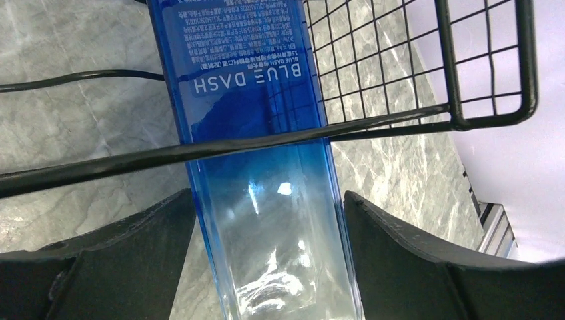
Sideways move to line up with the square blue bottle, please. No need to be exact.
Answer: 12 mm to the left
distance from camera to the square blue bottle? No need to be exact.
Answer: about 108 mm
